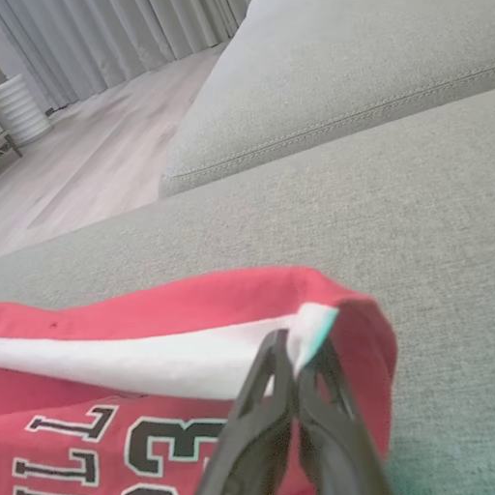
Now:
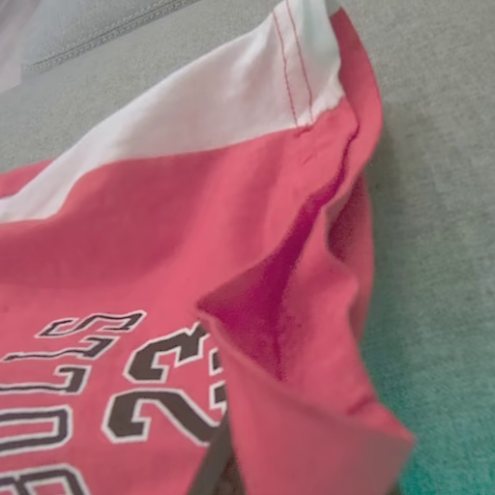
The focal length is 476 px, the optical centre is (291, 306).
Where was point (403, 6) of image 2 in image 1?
out of view
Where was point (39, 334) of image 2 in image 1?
hidden
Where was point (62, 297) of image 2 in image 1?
hidden
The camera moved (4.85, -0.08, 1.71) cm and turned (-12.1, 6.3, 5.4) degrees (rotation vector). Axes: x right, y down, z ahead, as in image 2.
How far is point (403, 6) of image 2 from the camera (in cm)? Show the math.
Same point in image 1: out of view, so can't triangulate
Estimated depth ~ 18.7 cm
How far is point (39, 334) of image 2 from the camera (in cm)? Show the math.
Same point in image 1: hidden, so can't triangulate
Estimated depth ~ 13.1 cm
